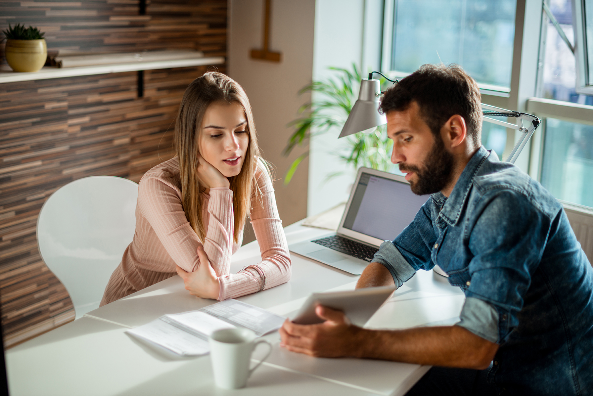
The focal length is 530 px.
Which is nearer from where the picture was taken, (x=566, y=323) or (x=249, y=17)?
(x=566, y=323)

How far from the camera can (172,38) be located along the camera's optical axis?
9.59 feet

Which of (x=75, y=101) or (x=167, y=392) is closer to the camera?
(x=167, y=392)

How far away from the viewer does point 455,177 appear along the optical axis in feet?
4.37

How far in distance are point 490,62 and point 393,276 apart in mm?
1666

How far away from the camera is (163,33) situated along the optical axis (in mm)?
2875

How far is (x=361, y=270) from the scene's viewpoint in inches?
66.1

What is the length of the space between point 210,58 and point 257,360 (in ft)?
6.99

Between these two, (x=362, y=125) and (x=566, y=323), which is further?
(x=362, y=125)

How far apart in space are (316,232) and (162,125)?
1418 millimetres

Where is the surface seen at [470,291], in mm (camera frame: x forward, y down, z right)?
(1146, 201, 375)

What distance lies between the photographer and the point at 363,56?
311 centimetres

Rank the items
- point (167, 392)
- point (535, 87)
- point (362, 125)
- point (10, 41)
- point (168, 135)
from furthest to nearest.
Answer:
point (168, 135), point (535, 87), point (10, 41), point (362, 125), point (167, 392)

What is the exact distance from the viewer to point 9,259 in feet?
7.93

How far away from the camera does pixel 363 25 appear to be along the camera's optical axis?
3.08m

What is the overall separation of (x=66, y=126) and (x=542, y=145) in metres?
2.30

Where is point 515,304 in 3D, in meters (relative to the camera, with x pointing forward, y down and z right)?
(1.10, 0.22, 0.45)

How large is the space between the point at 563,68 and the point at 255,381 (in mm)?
2167

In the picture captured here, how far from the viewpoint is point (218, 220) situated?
1564 millimetres

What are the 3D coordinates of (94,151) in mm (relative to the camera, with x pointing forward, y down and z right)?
(2666, -235, -1016)

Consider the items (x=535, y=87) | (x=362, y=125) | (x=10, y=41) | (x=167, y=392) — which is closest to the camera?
(x=167, y=392)

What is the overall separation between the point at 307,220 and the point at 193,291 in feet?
2.62

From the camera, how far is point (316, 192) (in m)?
3.10
